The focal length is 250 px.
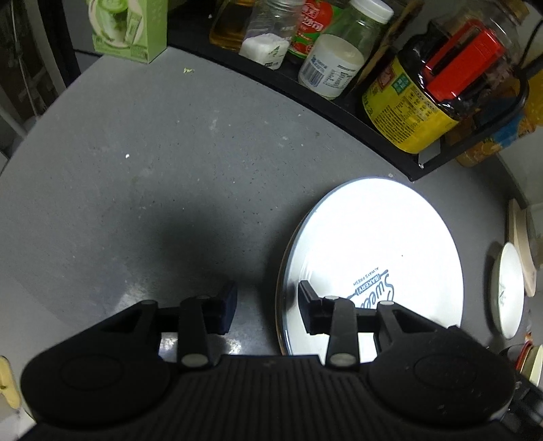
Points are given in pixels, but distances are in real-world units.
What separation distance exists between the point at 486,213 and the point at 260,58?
0.441 metres

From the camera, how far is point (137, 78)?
0.665 feet

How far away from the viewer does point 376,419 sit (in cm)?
3.7

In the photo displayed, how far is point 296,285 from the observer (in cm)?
16.2

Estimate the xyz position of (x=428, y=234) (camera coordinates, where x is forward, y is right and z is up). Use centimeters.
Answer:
(21.7, 15.8, -0.9)

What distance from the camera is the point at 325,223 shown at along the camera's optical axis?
19.0cm

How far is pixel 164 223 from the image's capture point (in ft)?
0.589

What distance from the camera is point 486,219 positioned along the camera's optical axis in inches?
12.86

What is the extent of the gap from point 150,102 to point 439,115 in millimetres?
274

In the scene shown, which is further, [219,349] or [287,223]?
[287,223]

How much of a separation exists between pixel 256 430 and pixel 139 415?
0.082 ft

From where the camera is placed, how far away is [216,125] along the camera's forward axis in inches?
8.41

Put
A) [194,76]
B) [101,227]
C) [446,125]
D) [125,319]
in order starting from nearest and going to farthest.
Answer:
[125,319]
[101,227]
[446,125]
[194,76]

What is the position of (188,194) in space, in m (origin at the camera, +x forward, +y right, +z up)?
(0.191, -0.064, 0.024)

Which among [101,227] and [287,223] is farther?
[287,223]

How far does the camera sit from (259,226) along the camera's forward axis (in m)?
0.201

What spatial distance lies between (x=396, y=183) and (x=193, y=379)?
221 mm

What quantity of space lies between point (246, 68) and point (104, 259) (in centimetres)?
22.6

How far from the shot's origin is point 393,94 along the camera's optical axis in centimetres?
20.0

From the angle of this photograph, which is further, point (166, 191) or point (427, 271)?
point (427, 271)

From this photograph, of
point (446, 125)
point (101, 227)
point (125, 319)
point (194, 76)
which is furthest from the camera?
point (194, 76)

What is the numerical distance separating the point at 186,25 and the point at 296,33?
13.5 centimetres

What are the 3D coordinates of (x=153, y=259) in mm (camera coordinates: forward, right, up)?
(171, -85, -24)
